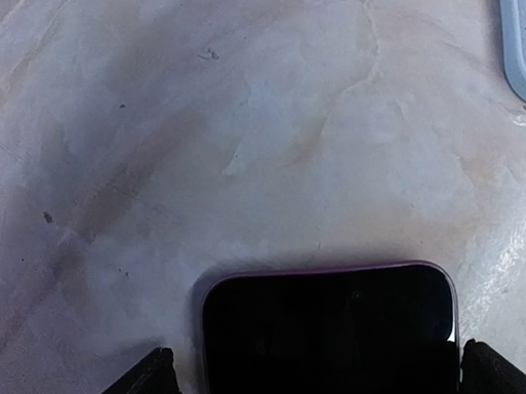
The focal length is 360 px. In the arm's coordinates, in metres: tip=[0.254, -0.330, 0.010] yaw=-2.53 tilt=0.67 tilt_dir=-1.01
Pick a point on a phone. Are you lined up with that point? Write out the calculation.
Phone: pixel (347, 352)
Spot straight below the gripper: (319, 368)
Error right in the image ≈ 0.008 m
Error up in the image ≈ 0.006 m
Image right, in the arm's axes = (cos(yaw), sin(yaw)) = (cos(-2.53), sin(-2.53)) = (-0.819, -0.574)
Image up, in the arm's axes = (-sin(yaw), cos(yaw)) = (0.574, -0.819)
Move = error right × image right + error up × image up = 0.008 × (-0.819, -0.574) + 0.006 × (0.574, -0.819) = (-0.003, -0.010) m
Goal = tip + move = (0.254, -0.330) + (-0.003, -0.010) = (0.251, -0.340) m
Distance to move = √((-0.003)² + (-0.010)²) = 0.010 m
Lined up (within 0.02 m)? 0.010 < 0.02, so yes
